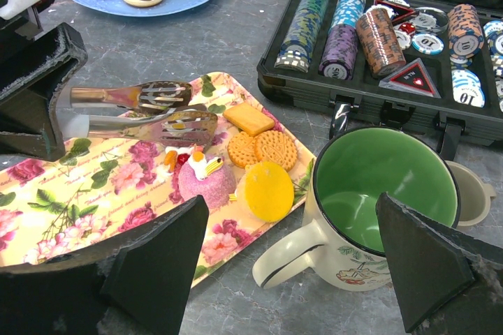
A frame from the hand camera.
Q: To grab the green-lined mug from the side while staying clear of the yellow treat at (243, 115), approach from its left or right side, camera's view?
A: right
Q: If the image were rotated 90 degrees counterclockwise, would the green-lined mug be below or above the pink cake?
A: above
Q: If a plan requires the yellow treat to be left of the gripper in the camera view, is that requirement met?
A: yes
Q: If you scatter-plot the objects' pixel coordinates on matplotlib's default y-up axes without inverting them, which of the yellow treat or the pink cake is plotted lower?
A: the yellow treat
